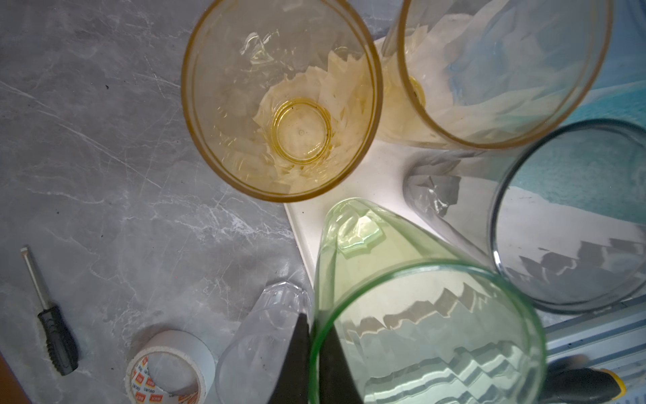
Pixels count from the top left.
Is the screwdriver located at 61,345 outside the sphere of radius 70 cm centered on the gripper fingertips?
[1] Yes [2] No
2
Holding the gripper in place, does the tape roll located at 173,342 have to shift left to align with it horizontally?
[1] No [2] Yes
1
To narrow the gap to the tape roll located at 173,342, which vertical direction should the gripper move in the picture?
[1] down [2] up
1
